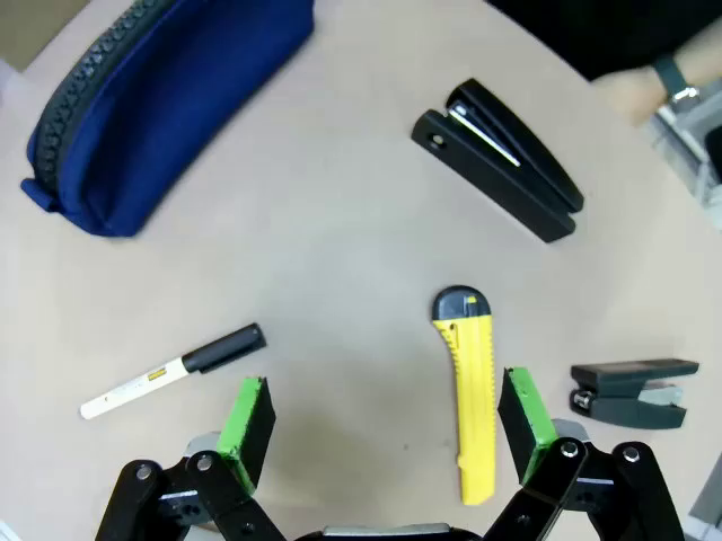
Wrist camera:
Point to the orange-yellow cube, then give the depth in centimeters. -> This photo doesn't show any orange-yellow cube.
Where in the image can you see the yellow-handled cutter? -> [470, 396]
What depth would a depth sensor at the camera report for pixel [624, 425]? Use centimeters. No need to be exact. -> 24 centimetres, roughly.
Pixel [434, 445] — depth? Use centimeters. No need to be exact. -> 25 centimetres or so.
